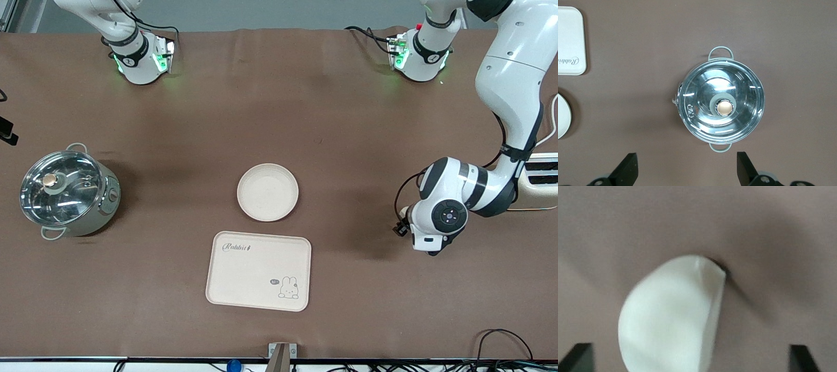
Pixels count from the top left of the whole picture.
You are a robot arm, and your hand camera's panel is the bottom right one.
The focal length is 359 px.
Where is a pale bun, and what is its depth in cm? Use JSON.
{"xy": [672, 337], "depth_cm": 15.9}
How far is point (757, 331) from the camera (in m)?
0.181
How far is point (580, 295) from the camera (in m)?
0.206
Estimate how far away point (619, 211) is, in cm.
18.6
